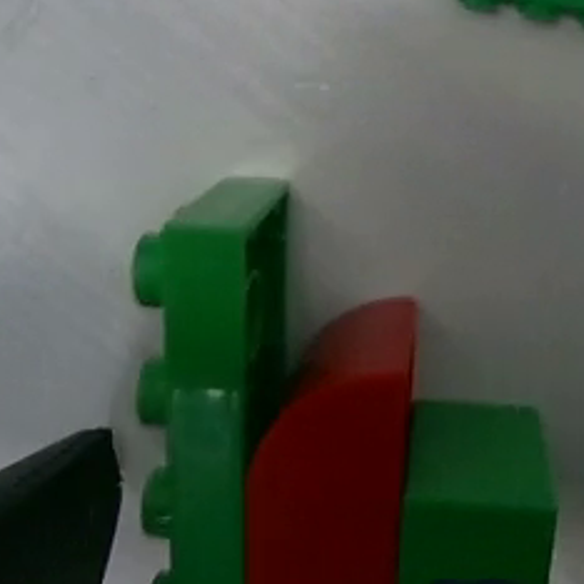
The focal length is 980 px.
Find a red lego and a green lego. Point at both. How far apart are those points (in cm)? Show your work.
Red lego: pixel (325, 495), depth ≈ 11.8 cm
Green lego: pixel (480, 482), depth ≈ 12.4 cm
Offset across the image ≈ 1.9 cm
Depth offset = 12.4 − 11.8 = 0.6 cm
Straight-line distance = √(offset across the image² + depth offset²) = √(1.9² + 0.6²) = 2.0 cm
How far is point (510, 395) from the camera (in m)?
0.148
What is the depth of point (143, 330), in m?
0.147
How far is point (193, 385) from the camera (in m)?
0.116
